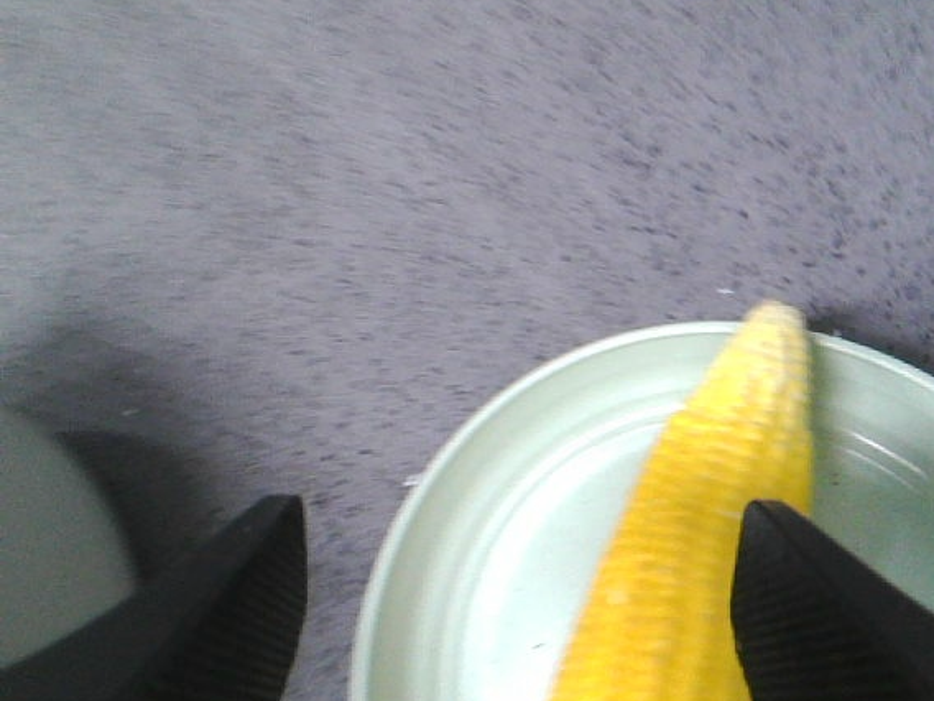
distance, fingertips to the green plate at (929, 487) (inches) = 4.9
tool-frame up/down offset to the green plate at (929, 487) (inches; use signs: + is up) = -1.2
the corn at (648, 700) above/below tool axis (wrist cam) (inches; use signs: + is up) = -2.5
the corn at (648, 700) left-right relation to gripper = right
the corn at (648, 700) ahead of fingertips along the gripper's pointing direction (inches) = 1.5
